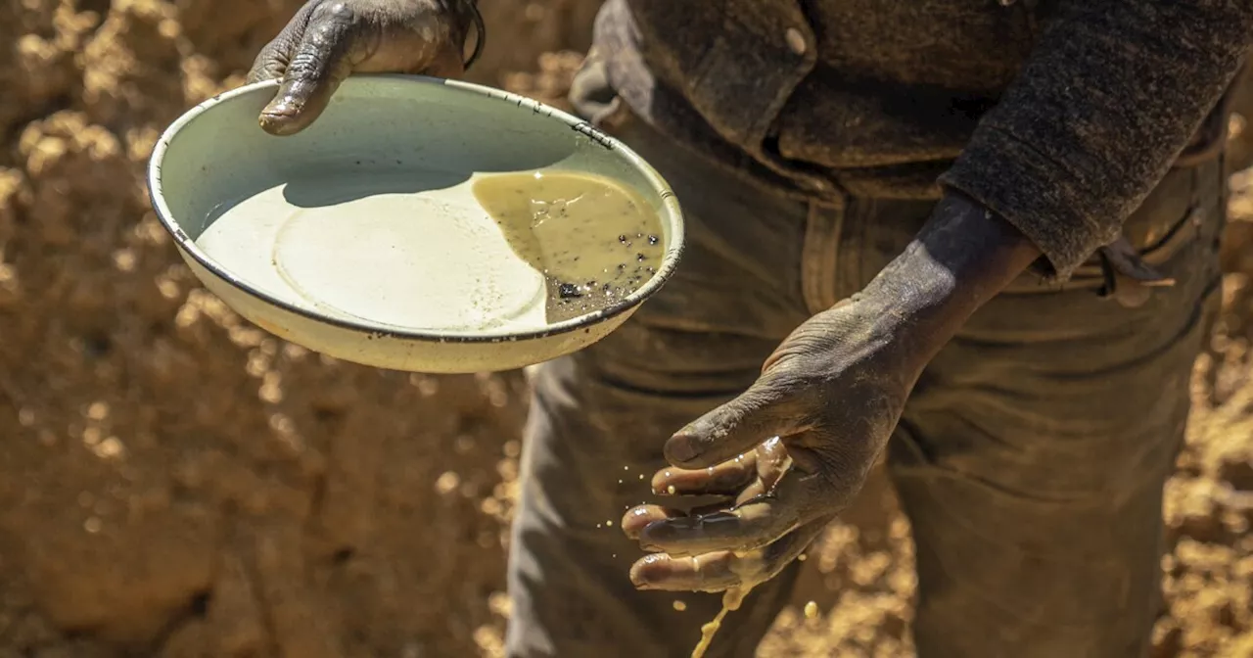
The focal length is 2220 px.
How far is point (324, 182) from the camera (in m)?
1.288
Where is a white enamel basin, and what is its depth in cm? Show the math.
Location: (396, 165)
Endpoints: (148, 180), (678, 256)
Size in pixels = √((678 − 148)² + (256 − 180)²) = 535 px
Actual size ≈ 30.0 cm
Depth = focal length × actual size / size in pixels = 2220 × 30.0 / 535 = 124.5 cm
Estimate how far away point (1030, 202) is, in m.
1.188
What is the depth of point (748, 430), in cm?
110.8
